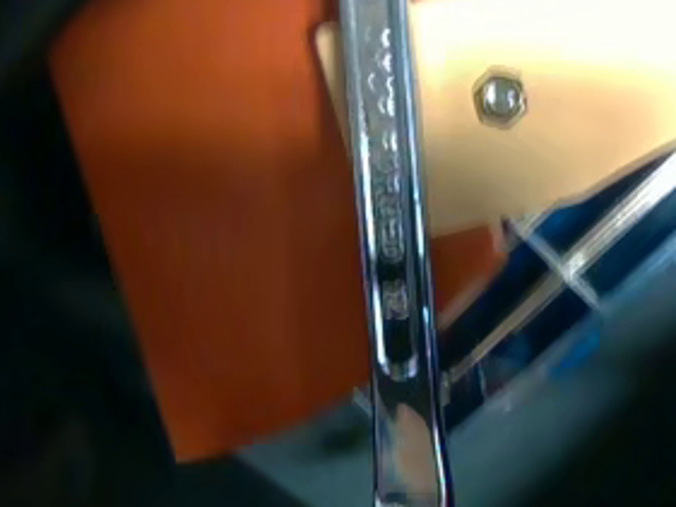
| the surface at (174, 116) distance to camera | 5.2 in |
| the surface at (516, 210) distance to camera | 4.4 in |
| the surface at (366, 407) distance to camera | 6.5 in |
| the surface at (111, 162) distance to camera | 5.5 in |
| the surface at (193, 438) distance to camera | 6.0 in |
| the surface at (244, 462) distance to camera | 6.9 in |
